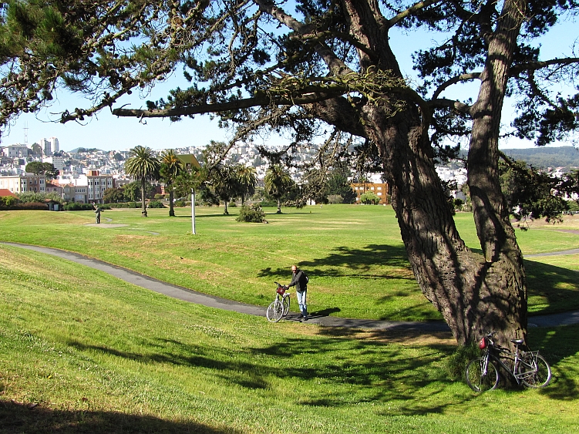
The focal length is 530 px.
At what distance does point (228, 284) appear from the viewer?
2150 centimetres

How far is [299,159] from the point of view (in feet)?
55.1

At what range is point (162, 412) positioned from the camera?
20.3ft

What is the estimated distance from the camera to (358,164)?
17.1 meters

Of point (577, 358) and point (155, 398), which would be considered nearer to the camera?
point (155, 398)

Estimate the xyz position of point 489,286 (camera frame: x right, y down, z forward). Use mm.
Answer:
(3913, 1358, 10703)

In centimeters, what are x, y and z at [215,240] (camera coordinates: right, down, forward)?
(-410, 128, 2933)

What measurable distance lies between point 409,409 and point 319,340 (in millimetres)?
5534

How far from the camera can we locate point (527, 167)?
15.6 metres

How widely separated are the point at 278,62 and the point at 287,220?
49.8m

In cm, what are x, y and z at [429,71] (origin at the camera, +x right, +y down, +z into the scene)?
(405, -422, 1573)

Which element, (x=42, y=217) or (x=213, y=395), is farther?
(x=42, y=217)

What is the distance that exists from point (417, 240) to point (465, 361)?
2.48m

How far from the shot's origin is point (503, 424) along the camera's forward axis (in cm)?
817

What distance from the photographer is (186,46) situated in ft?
32.6

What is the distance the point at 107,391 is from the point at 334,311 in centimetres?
1227

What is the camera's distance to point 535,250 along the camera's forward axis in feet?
135

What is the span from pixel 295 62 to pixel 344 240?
64.2ft

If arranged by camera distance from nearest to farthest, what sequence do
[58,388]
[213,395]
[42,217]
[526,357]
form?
[58,388], [213,395], [526,357], [42,217]

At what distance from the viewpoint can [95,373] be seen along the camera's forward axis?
734 centimetres

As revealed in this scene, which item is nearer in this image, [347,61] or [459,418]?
[459,418]

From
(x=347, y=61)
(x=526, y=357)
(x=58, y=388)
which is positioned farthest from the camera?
(x=347, y=61)

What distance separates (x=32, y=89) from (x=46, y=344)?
3.94 meters
